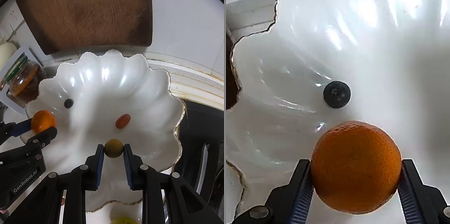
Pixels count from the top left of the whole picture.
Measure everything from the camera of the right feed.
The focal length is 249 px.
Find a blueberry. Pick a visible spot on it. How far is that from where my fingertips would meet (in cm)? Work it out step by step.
Where the fingertips would meet: pixel (353, 166), depth ~ 13.1 cm
Blueberry: pixel (336, 94), depth ~ 19.4 cm
Forward = object depth - fingertip depth = 19.4 - 13.1 = 6.3 cm
Right of the fingertips ~ -1.3 cm
Down from the fingertips ~ -4.1 cm
Total distance = sqrt(forward**2 + right**2 + down**2) = sqrt(6.3**2 + (-1.3)**2 + (-4.1)**2) = 7.6 cm
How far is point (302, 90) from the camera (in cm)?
19.5
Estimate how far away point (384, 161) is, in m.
0.104
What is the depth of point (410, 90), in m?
0.204
